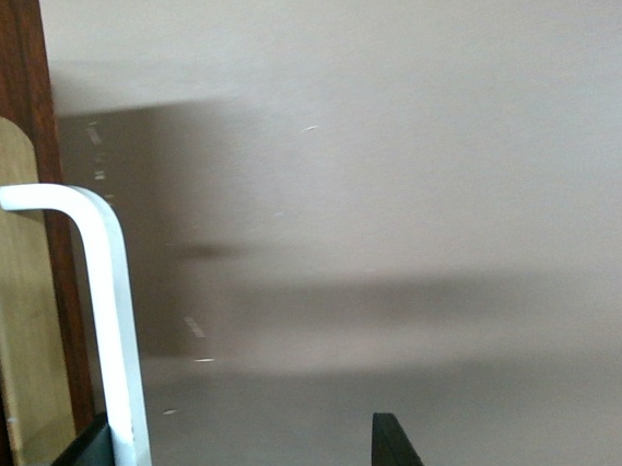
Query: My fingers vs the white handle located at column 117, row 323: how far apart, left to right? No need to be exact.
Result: 0.04 m left to line up with the white handle located at column 117, row 323.
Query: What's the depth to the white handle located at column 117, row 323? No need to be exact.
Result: 0.13 m from the camera.
